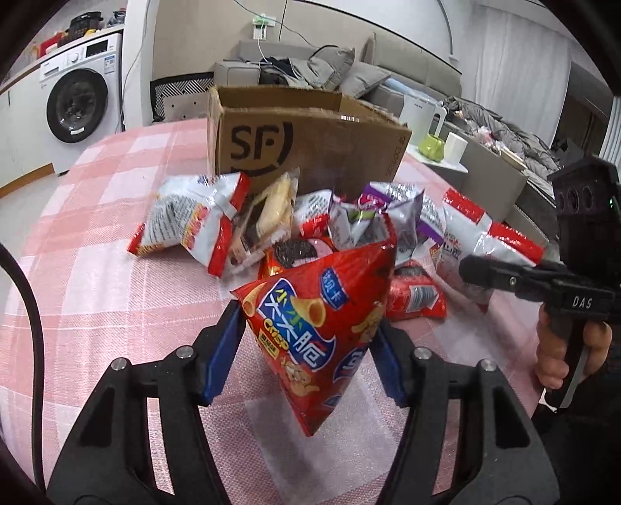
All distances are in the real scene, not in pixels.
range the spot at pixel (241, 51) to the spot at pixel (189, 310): 2389 mm
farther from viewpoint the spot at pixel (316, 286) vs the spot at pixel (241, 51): The spot at pixel (241, 51)
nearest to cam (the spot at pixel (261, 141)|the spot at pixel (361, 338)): The spot at pixel (361, 338)
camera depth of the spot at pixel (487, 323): 218 mm
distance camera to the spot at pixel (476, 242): 177 mm
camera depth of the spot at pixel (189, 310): 185 mm
